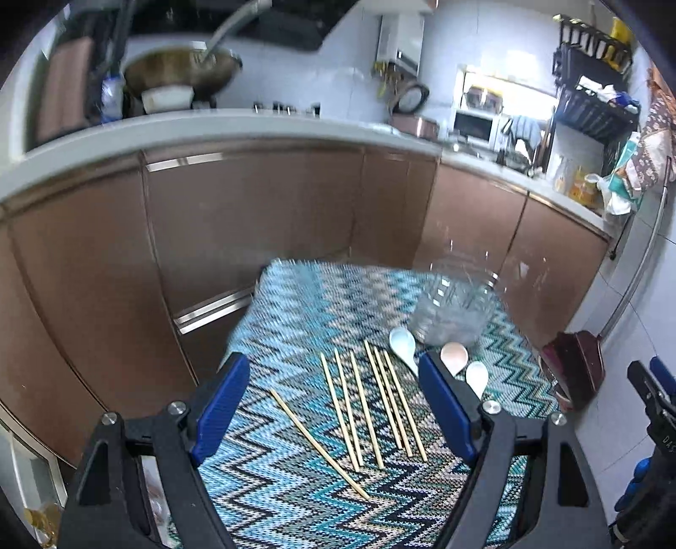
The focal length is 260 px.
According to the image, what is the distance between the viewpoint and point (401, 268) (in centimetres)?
128.4

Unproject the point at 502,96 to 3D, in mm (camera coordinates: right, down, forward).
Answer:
(1110, -1245, 1096)

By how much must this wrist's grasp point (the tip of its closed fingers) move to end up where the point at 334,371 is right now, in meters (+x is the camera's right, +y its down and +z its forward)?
(0.000, 0.095, 0.245)

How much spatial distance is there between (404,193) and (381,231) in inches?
7.35

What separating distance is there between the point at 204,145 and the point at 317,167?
0.286 m

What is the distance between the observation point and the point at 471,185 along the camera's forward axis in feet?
3.280

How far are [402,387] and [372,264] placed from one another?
2.289 feet

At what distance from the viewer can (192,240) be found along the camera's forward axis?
0.423m

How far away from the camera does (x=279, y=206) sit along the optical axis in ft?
1.787

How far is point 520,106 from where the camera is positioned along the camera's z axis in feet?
3.440

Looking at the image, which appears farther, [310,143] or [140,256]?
[310,143]

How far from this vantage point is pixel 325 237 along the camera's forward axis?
2.365 feet

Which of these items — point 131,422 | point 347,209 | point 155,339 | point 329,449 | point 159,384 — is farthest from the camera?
point 347,209

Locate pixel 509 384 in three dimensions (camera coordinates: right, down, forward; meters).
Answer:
(0.316, 0.180, 0.365)

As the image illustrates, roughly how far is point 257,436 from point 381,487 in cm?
16.2

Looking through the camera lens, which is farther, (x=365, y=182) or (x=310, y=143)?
(x=365, y=182)

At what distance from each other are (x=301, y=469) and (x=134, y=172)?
0.467 meters

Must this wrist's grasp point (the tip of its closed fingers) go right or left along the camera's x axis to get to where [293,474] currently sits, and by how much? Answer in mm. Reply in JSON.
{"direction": "left", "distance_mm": 46}

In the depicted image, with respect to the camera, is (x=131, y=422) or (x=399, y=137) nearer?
(x=131, y=422)

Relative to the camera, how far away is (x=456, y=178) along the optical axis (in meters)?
1.035

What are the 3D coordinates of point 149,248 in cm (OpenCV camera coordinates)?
(-31.5, -6.2, 35.8)

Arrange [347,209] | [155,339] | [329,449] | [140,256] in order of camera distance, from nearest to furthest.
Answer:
[329,449] < [140,256] < [155,339] < [347,209]

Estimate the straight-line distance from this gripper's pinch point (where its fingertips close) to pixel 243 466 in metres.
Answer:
0.228

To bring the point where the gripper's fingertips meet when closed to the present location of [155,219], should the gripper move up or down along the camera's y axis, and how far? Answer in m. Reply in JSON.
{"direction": "up", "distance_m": 0.144}

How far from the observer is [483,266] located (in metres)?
1.095

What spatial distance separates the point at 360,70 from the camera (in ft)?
3.655

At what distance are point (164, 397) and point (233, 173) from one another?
1.801 feet
